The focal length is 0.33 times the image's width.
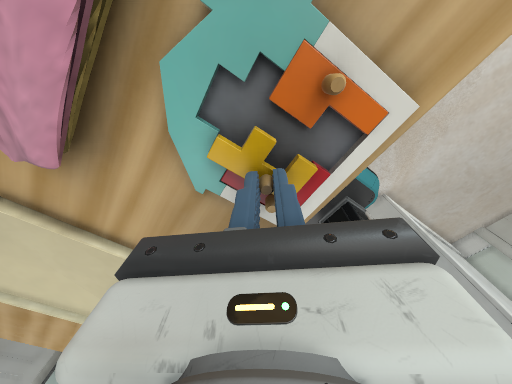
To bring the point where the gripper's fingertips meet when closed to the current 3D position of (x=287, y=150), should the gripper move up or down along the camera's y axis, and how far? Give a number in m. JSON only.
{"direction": "up", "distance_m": 0.029}

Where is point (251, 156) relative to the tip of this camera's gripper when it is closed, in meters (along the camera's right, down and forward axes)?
(-0.013, -0.019, -0.007)

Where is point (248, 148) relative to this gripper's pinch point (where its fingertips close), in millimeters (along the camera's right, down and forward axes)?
(-15, -25, -11)

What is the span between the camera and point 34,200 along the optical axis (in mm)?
233

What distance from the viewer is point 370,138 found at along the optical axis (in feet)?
0.526

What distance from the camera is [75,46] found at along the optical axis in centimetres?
12.5

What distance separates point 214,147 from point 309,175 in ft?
0.280

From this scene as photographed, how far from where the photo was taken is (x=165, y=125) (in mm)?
180

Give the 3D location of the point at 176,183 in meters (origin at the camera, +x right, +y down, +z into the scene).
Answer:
(-0.092, -0.010, 0.214)

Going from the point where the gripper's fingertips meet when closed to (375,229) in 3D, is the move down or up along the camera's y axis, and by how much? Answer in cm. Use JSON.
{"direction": "down", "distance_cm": 2.5}

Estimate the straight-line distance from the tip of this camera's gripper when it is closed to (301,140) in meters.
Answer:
0.050

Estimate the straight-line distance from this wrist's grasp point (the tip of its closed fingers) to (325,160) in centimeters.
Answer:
6.4

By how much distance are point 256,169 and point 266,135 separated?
30 mm

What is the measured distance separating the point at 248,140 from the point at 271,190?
0.146 feet

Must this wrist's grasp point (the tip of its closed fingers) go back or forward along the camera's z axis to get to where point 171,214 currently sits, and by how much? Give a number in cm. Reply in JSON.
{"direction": "forward", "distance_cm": 7.5}

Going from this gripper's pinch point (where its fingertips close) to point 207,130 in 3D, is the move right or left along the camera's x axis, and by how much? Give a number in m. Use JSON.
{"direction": "left", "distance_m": 0.051}

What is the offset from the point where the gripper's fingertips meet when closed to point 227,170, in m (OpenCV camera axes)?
(-0.037, -0.010, 0.016)

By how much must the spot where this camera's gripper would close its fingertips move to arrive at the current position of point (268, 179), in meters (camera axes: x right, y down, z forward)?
(0.001, 0.000, -0.010)

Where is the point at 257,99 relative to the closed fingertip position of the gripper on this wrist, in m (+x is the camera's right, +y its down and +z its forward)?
(-0.008, -0.066, -0.009)

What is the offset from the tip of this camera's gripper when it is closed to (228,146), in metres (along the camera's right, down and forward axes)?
(-0.032, -0.027, -0.011)
